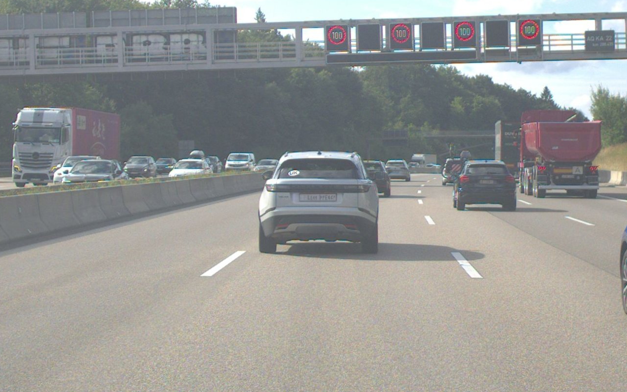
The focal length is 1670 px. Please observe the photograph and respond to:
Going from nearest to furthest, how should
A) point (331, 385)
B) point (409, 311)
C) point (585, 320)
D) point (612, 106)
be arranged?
point (331, 385) < point (585, 320) < point (409, 311) < point (612, 106)

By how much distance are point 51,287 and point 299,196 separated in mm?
6020

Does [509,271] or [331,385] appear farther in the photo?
[509,271]

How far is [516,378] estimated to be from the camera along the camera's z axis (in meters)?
11.8

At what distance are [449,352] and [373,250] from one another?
14.1 meters

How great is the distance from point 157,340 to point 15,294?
505 centimetres

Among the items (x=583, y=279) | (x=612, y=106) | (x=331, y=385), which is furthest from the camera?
(x=612, y=106)

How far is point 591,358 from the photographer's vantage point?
511 inches

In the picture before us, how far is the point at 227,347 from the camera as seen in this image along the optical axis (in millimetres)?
13641

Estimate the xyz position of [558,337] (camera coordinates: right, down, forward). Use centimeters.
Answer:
(211, 121, 1434)

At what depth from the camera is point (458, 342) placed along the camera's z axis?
14052 millimetres

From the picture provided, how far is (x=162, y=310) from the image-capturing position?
1693 cm

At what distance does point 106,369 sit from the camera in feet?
40.0

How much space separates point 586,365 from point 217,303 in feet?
19.6

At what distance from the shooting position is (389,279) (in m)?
21.3

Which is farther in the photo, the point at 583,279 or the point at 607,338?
the point at 583,279

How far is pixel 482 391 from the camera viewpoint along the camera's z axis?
11.1 metres

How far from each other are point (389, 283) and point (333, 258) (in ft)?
16.6

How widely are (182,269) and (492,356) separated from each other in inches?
417

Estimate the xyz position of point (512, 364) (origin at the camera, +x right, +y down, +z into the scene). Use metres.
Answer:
(1.49, 1.26, 12.51)

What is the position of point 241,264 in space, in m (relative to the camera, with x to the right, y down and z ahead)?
(-1.04, 0.97, 24.15)

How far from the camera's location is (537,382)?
1149cm

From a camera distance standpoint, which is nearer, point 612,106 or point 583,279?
point 583,279
